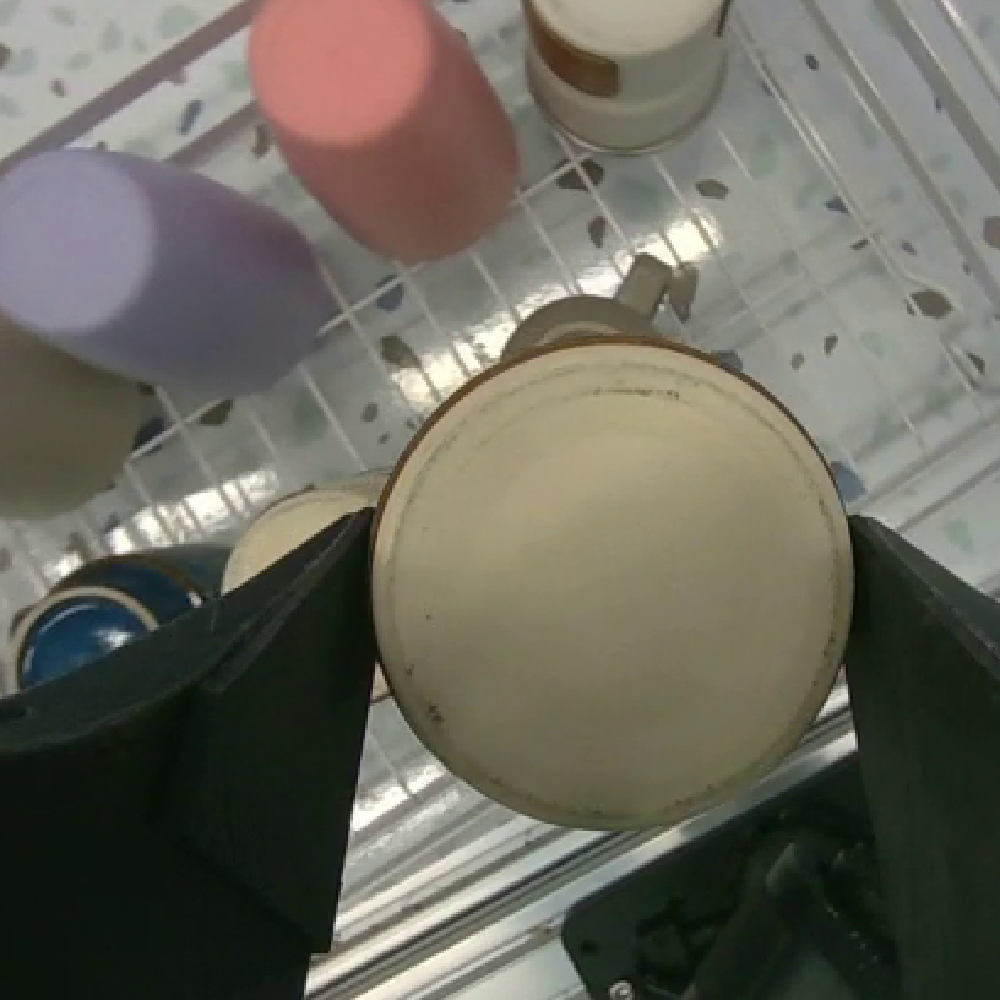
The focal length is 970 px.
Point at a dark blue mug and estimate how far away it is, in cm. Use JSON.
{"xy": [77, 633], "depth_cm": 28.9}
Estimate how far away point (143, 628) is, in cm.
29.0
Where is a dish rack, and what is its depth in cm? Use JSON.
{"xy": [996, 192], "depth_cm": 41.5}
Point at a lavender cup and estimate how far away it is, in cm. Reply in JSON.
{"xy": [150, 265], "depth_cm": 26.6}
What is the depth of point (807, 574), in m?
0.129
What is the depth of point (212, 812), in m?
0.088
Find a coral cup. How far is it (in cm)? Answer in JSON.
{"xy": [383, 109], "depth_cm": 26.5}
